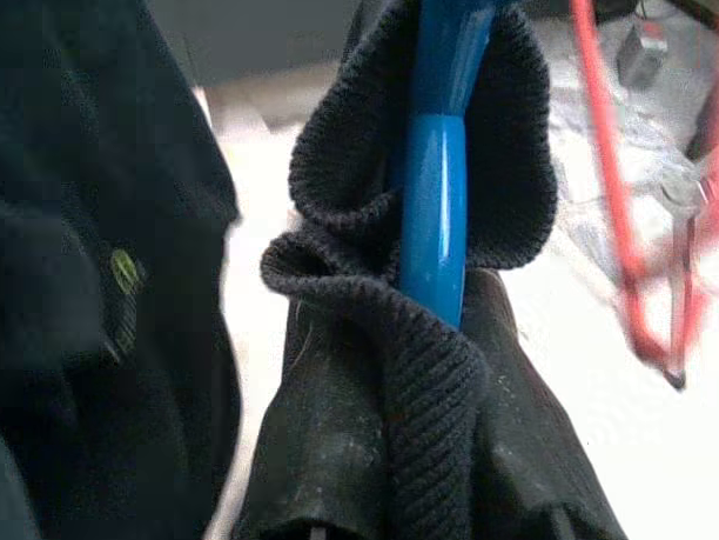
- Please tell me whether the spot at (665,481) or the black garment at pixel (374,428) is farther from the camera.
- The spot at (665,481).
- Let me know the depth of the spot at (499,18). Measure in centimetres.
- 6.2 cm.
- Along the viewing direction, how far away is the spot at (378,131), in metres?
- 0.072 m.
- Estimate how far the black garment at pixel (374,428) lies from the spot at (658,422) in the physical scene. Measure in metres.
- 0.852 m.
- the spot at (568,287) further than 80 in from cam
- No.
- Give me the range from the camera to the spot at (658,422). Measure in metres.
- 0.731 m.
